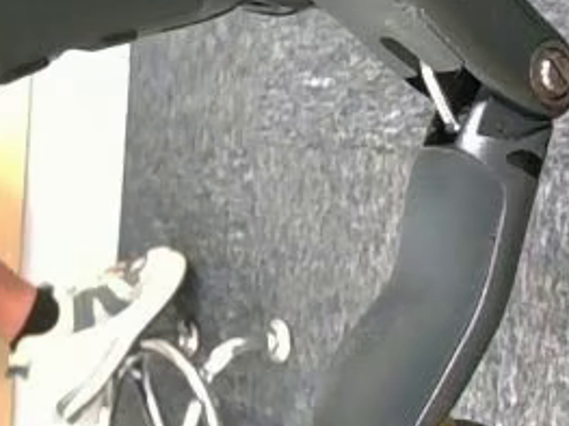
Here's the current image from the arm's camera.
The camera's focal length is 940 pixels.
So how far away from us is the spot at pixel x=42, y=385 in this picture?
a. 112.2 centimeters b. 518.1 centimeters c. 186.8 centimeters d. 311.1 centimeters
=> a.
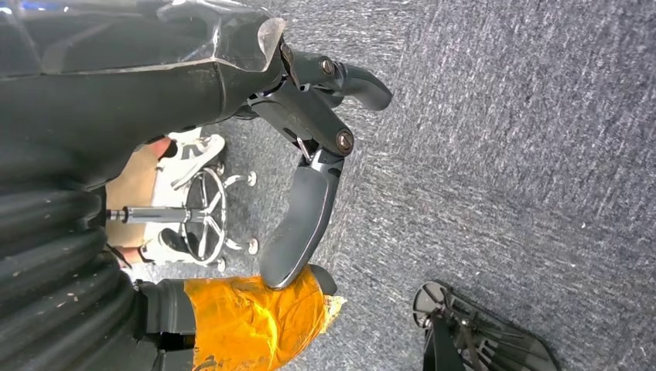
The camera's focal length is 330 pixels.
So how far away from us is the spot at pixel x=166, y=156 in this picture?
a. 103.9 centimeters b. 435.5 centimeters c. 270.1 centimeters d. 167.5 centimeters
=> a.
